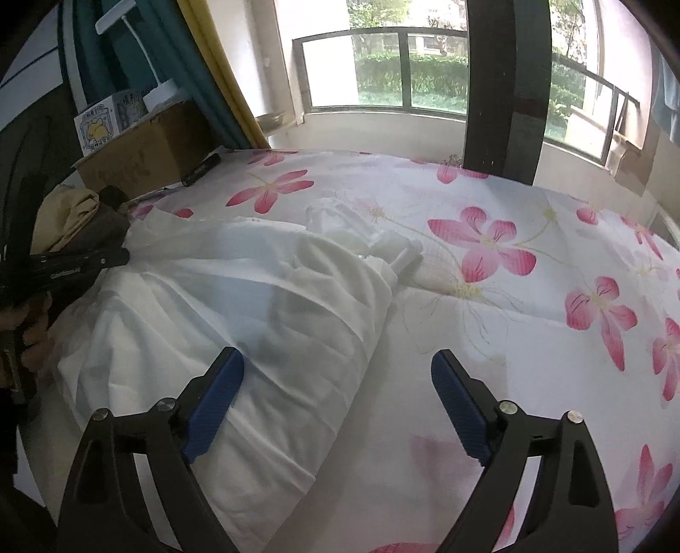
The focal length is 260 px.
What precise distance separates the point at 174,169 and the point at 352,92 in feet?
5.11

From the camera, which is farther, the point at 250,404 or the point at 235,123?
the point at 235,123

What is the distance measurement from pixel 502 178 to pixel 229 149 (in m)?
0.45

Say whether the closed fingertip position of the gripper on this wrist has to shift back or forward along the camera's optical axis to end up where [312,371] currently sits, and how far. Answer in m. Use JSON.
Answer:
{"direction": "back", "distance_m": 0.022}

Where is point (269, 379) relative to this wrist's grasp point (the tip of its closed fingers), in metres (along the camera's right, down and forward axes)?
(-0.031, 0.006, -0.021)

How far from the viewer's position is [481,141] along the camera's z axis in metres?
0.29

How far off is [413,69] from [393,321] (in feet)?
5.67

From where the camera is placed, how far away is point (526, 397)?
0.11 m

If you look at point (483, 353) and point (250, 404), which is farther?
point (483, 353)

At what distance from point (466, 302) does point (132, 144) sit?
504mm

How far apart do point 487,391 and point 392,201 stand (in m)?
0.21

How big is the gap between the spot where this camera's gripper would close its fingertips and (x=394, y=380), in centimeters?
3.4

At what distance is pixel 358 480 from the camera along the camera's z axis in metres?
0.10

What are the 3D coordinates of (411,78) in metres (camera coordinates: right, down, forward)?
(0.462, -1.270, 1.215)

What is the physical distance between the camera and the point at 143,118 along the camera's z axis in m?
0.26

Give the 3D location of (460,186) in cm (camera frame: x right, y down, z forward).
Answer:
(14.0, -10.9, 26.0)

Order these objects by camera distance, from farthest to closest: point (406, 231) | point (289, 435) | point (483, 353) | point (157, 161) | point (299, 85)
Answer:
point (299, 85), point (157, 161), point (406, 231), point (483, 353), point (289, 435)

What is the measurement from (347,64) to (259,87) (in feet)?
1.92

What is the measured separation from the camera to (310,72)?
1.36 meters

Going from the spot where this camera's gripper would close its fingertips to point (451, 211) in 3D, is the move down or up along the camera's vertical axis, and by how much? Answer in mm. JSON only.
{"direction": "up", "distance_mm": 105}

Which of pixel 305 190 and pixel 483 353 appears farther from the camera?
pixel 305 190

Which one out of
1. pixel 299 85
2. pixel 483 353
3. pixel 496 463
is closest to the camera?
pixel 496 463

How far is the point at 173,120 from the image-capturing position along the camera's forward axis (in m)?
0.31

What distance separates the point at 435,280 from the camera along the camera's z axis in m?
0.17

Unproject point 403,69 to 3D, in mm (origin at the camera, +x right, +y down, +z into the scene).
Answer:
(408, -1313, 1175)

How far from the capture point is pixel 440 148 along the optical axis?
1396 mm

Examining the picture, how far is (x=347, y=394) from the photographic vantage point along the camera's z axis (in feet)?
0.36
